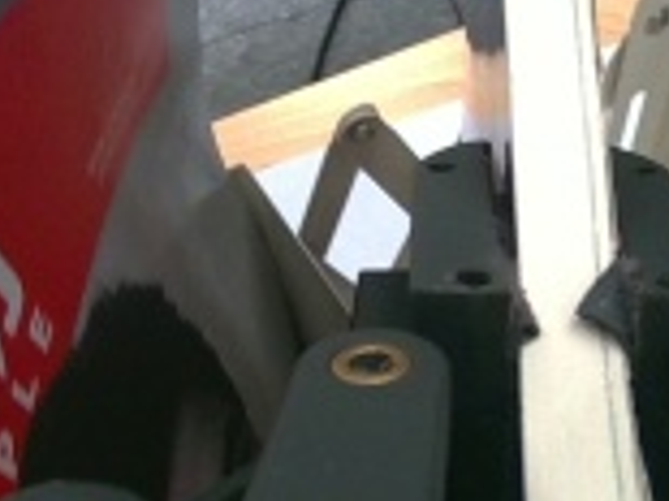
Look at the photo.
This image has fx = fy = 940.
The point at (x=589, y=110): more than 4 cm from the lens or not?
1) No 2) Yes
2
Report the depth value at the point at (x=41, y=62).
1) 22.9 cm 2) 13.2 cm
2
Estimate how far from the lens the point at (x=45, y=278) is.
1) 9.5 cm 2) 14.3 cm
2
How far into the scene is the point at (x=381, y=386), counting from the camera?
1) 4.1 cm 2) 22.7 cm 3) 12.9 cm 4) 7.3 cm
4
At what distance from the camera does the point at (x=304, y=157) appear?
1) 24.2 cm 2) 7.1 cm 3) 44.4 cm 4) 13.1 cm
3
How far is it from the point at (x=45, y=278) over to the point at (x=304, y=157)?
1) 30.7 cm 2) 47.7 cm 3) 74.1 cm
1
